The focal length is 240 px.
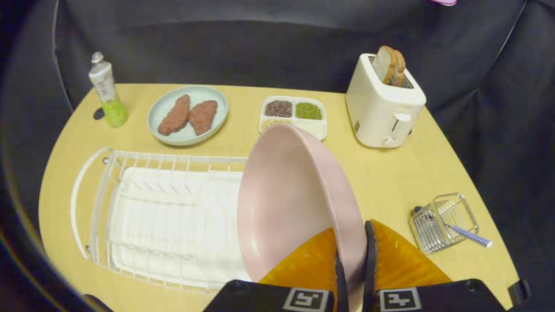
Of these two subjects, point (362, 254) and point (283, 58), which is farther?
point (283, 58)

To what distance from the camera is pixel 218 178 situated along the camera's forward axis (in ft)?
1.456

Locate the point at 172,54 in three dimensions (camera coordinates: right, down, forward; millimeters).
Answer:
(-370, -342, 644)

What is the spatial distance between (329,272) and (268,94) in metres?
0.634

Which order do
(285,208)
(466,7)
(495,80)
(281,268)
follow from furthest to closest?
(495,80), (466,7), (285,208), (281,268)

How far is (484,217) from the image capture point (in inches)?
14.51

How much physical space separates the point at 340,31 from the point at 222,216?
0.630 metres

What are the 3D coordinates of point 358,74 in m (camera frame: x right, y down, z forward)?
(0.191, -0.229, 0.527)

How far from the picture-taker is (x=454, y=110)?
2.662ft

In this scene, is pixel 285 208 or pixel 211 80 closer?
pixel 285 208

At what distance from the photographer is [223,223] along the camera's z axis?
38.4cm

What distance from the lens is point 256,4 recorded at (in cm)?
53.4

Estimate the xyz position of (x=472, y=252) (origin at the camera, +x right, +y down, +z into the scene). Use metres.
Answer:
(0.360, 0.247, 0.321)

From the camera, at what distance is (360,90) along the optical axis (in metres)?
0.502

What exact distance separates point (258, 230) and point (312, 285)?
18.0 cm

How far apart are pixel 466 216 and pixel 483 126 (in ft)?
2.140

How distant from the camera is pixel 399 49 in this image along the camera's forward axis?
2.029 ft

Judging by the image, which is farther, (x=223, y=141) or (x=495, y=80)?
(x=495, y=80)

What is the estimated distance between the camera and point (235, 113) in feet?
1.974

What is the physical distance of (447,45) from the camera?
57.7cm

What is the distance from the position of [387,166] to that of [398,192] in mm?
80

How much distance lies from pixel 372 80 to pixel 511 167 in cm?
75.5

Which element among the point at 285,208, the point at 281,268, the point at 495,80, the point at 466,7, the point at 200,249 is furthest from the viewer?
the point at 495,80
